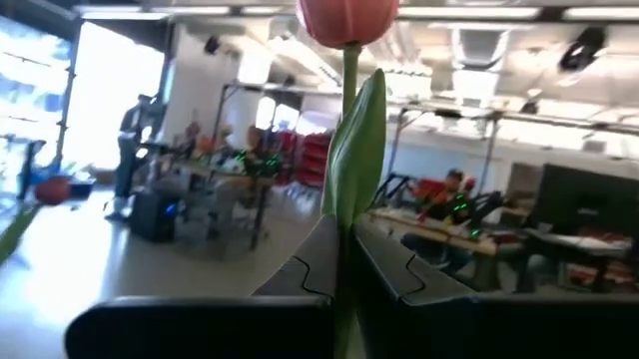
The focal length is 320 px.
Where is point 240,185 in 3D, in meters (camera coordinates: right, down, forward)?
(-0.785, 0.099, 3.291)

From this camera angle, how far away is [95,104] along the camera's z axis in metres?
4.455

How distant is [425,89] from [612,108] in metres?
2.393

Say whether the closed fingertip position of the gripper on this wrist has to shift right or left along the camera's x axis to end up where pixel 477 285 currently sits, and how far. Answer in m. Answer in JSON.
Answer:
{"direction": "right", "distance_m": 1.160}

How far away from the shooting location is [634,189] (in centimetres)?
224.1

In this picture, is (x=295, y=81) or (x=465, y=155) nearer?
(x=465, y=155)

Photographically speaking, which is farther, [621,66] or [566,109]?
[566,109]

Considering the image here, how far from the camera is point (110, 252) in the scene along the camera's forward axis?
9.366 ft

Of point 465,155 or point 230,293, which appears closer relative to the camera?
point 230,293

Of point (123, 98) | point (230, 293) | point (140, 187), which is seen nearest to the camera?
point (230, 293)

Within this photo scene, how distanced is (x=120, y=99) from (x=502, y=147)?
5.336 metres

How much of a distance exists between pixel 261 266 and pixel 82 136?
10.673 ft

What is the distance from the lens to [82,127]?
172.67 inches

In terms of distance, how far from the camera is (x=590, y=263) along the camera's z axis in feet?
7.659

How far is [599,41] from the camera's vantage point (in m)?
3.304

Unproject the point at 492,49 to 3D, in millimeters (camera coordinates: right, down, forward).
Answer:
(1883, -1364, 3453)

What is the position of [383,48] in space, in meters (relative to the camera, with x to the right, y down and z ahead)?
(0.838, -1.617, 4.086)

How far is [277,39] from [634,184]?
406.7 centimetres

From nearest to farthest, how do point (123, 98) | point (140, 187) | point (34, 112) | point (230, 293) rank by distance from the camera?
point (230, 293) < point (140, 187) < point (34, 112) < point (123, 98)

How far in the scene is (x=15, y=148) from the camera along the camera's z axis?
3.693 meters

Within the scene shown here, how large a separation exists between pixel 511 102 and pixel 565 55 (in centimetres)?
94.4

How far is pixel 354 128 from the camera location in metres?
0.102

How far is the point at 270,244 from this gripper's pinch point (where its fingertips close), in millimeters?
3925

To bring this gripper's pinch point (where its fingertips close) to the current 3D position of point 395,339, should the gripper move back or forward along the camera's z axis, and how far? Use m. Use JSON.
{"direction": "back", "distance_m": 0.049}

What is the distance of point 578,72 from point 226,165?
420.9 centimetres

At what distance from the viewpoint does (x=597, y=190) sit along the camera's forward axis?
90.00 inches

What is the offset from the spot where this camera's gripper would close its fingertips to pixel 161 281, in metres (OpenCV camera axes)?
(-1.230, 0.806, 2.405)
